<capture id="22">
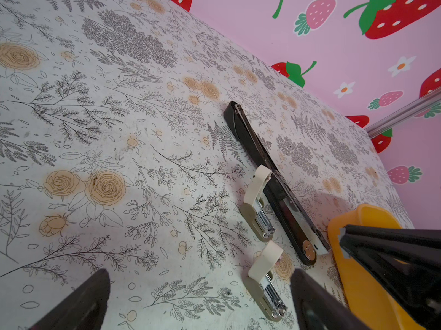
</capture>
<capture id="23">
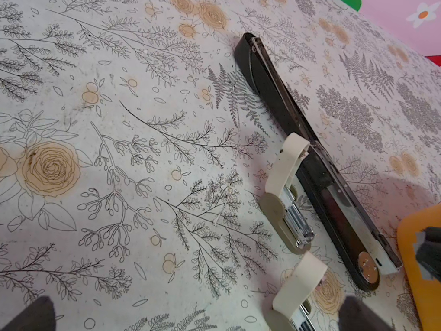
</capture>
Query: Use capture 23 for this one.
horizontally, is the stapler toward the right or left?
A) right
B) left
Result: A
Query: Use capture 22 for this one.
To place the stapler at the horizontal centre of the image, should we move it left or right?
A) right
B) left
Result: B
